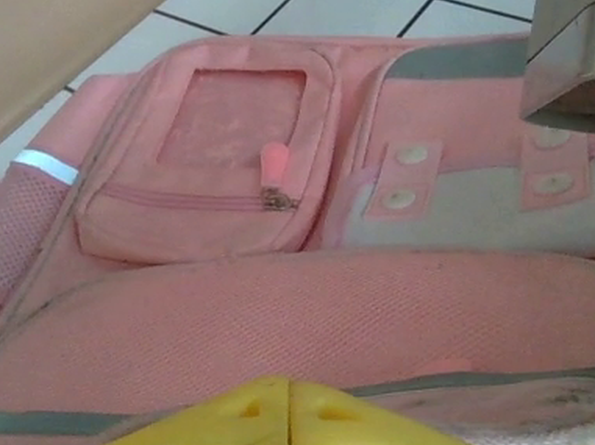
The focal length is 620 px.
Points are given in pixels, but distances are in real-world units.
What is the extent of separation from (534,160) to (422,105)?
0.071m

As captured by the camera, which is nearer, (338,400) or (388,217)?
(338,400)

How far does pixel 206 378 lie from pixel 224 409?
0.152 m

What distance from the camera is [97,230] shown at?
305 millimetres

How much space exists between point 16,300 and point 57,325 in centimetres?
5.2

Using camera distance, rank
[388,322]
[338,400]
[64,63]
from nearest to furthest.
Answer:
[338,400], [388,322], [64,63]

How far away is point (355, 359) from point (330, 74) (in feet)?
0.605

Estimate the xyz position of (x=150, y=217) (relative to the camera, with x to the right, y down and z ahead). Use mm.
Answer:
(-73, -2, 305)

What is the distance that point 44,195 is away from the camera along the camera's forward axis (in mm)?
324

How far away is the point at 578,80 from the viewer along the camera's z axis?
0.087 meters

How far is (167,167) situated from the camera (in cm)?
32.1

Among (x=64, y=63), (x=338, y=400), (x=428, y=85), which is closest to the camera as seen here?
(x=338, y=400)

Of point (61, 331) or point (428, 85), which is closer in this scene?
point (61, 331)

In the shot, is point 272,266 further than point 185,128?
No

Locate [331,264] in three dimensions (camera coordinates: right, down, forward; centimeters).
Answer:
(1.4, 1.7, 24.9)

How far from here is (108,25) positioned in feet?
1.602

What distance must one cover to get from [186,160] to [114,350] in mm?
117

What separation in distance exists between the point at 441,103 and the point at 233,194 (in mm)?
121

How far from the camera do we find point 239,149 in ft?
1.065

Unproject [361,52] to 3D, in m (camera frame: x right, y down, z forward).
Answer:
(0.038, -0.102, 0.368)

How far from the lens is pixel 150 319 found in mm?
250

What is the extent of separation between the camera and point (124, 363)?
239mm

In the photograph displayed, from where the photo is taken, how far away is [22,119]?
44.6cm
